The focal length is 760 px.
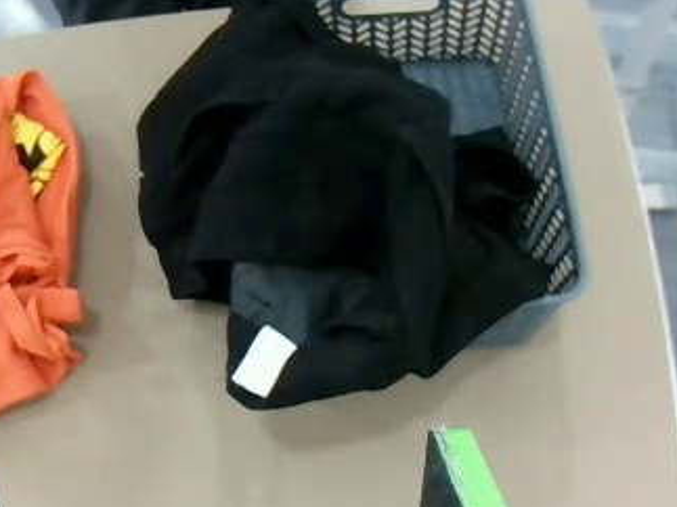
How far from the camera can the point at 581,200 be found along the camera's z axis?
2.164 ft

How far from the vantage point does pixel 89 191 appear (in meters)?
0.679

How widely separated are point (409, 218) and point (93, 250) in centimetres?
34.1

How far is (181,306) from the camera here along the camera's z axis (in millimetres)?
630

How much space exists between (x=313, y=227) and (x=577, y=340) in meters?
0.264

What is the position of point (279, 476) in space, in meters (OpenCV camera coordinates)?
(-0.043, 0.173, 0.571)

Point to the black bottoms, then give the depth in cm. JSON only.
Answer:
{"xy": [330, 218], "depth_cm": 48.2}

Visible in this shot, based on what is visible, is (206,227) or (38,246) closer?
(206,227)

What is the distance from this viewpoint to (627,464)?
0.565m

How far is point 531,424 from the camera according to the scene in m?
0.581

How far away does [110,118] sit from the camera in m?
0.712

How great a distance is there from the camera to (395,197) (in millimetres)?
437

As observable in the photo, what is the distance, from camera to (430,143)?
1.484 feet

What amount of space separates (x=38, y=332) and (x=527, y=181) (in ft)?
1.288

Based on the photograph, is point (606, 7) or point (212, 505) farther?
point (606, 7)

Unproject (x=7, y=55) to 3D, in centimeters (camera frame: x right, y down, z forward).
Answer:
(-35.6, -22.0, 75.7)

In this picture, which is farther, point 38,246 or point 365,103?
point 38,246

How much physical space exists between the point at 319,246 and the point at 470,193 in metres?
0.133
